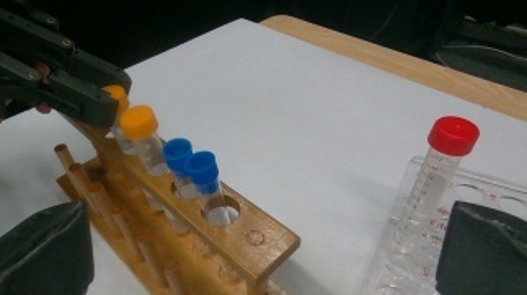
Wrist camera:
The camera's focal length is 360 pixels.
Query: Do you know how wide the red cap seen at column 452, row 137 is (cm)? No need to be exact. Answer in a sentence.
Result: The width across the red cap seen at column 452, row 137 works out to 2 centimeters.
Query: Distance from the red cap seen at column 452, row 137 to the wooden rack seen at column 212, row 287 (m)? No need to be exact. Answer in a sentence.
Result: Between the wooden rack seen at column 212, row 287 and the red cap seen at column 452, row 137, the distance is 0.17 meters.
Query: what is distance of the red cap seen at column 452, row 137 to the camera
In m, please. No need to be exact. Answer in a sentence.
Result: Relative to the camera, the red cap seen at column 452, row 137 sits at a depth of 0.17 meters.
